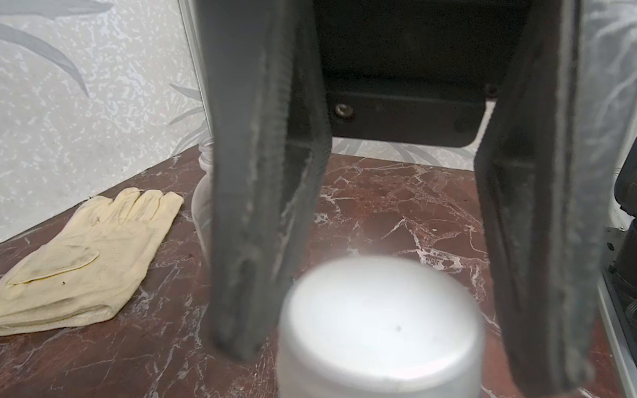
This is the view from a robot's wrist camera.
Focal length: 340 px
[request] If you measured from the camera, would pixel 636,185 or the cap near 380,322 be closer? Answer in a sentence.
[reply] From the camera's viewpoint, the closer of pixel 636,185 and the cap near 380,322 is the cap near 380,322.
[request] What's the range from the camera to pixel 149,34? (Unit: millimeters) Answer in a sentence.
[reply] The depth of pixel 149,34 is 711 mm.
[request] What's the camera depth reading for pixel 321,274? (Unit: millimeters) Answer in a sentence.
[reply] From the lens, pixel 321,274 is about 72 mm away.
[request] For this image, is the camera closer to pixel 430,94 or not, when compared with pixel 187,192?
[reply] yep
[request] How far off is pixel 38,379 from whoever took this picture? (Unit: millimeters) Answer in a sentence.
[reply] The distance from the camera to pixel 38,379 is 328 mm.
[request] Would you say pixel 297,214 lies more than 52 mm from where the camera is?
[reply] yep
